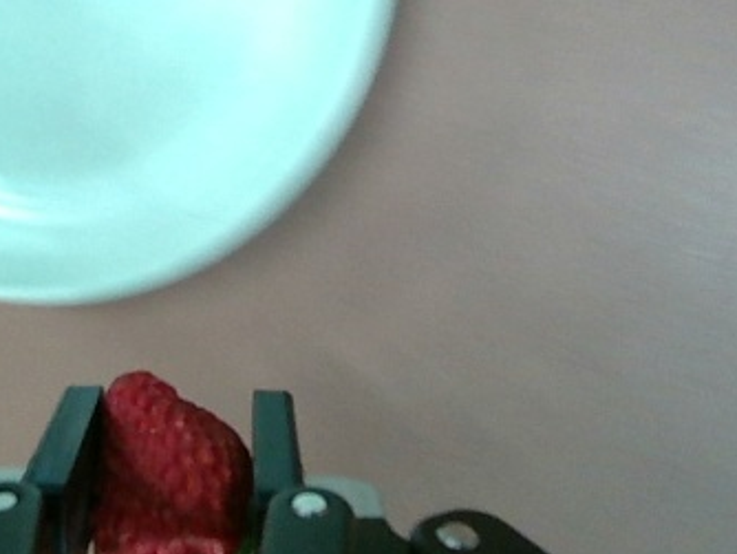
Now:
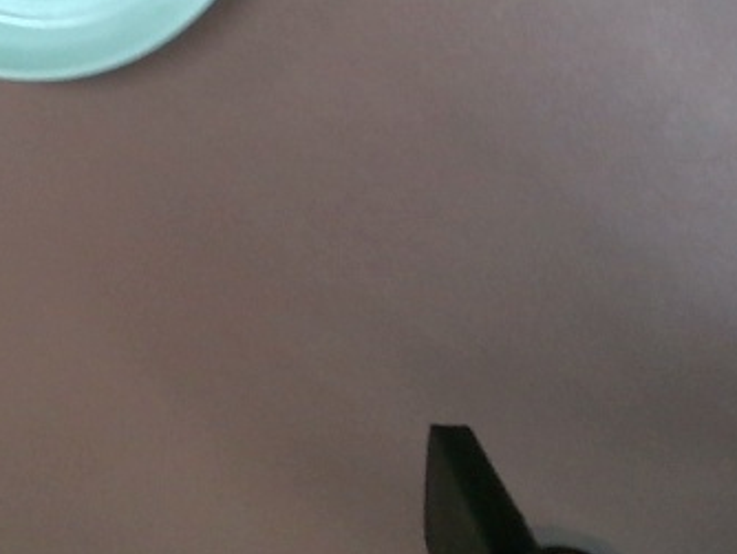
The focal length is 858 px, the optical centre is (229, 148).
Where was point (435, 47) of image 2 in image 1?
[597, 299]
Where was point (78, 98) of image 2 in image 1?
[74, 318]
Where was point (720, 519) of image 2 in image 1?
out of view
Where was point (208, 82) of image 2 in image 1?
[257, 317]
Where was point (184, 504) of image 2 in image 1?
out of view
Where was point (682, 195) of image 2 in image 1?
out of view
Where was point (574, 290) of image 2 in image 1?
out of view
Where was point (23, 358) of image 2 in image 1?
out of view
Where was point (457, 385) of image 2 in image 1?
out of view
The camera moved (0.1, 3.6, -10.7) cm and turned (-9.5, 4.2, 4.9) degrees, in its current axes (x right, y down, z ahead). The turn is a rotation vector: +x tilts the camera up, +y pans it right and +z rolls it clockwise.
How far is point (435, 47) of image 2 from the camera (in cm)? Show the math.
Match in image 1: (597, 299)
Lens distortion: small
With the camera's turn undone = (597, 299) rotated by (9.5, -4.2, -4.9) degrees = (526, 125)
Parallax in x = 526 - 435 = 91 px
Pixels from centre = 526 - 229 = 297 px
Depth = (focal length * move right - pixels from centre * move ahead) / parallax = (858 * 0.1 - 297 * (-10.7)) / 91 = (85.8 - (-3177.9)) / 91 = 3263.7 / 91 = 35.9 cm
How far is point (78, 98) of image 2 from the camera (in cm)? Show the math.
Match in image 1: (74, 318)
Lens distortion: small
With the camera's turn undone = (74, 318) rotated by (9.5, -4.2, -4.9) degrees = (21, 190)
Parallax in y = 190 - 98 = 92 px
Pixels from centre = 190 - 148 = 42 px
Depth = (focal length * move down - pixels from centre * move ahead) / parallax = (858 * 3.6 - 42 * (-10.7)) / 92 = (3088.8 - (-449.4)) / 92 = 3538.2 / 92 = 38.5 cm
